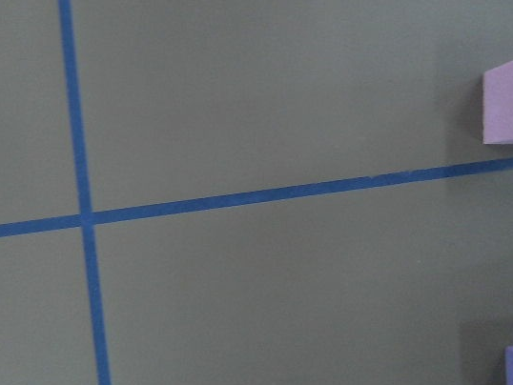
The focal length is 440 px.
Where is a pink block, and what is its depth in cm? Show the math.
Location: (506, 81)
Opposite edges: (507, 63), (507, 143)
Apparent size = 143 - 63 = 80 px
True size: about 6.3 cm
Depth = focal length * true size / apparent size = 440 * 6.3 / 80 = 34.6 cm
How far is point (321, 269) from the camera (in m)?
0.371
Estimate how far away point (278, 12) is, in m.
0.369
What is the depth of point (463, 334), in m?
0.375
